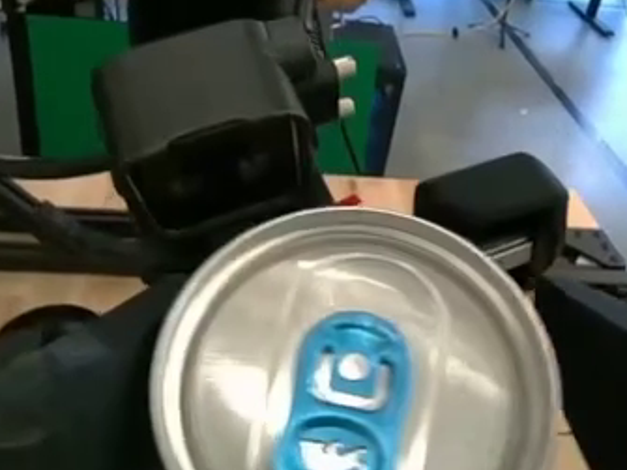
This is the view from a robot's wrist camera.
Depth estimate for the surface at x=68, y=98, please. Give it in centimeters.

approx. 150.6 centimeters

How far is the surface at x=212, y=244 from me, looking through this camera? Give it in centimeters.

approx. 16.2 centimeters

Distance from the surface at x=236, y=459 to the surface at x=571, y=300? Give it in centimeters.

approx. 5.5 centimeters

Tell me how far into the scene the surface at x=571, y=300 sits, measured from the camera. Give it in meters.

approx. 0.094 meters

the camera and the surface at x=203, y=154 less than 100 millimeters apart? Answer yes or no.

no

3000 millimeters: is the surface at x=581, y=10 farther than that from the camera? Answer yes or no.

yes

